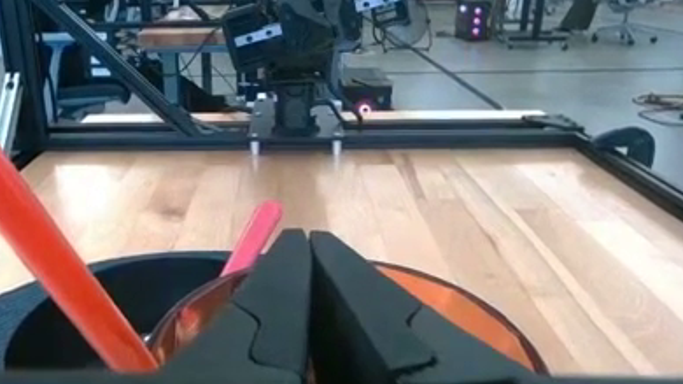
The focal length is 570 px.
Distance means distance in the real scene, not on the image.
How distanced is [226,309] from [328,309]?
0.065 feet

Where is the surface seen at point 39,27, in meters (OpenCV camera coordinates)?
(-0.394, -0.215, 0.677)

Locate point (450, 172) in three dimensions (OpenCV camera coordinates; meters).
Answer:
(0.126, -0.024, 0.702)

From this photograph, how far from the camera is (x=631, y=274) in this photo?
1.616ft

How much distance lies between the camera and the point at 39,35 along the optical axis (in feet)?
2.218

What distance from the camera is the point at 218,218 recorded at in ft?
1.883

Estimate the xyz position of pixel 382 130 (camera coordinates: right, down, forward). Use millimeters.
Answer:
(53, -86, 798)

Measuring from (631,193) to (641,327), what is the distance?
252 mm

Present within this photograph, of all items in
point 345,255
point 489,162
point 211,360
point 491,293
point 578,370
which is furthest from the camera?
point 489,162

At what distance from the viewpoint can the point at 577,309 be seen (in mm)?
446

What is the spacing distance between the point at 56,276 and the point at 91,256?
45.5 centimetres

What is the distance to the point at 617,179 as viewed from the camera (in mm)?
681

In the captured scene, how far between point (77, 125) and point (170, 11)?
1.582 metres

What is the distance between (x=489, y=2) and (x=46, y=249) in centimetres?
508.5

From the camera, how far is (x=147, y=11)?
79.40 inches

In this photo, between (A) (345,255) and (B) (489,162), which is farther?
(B) (489,162)

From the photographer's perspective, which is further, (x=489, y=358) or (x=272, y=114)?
(x=272, y=114)

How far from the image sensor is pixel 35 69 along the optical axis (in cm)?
68.0

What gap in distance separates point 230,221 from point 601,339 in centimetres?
33.0

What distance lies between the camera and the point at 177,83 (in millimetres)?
1926

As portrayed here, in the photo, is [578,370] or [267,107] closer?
[578,370]

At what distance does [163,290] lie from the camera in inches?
17.08

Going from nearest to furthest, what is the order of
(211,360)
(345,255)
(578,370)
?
1. (211,360)
2. (345,255)
3. (578,370)
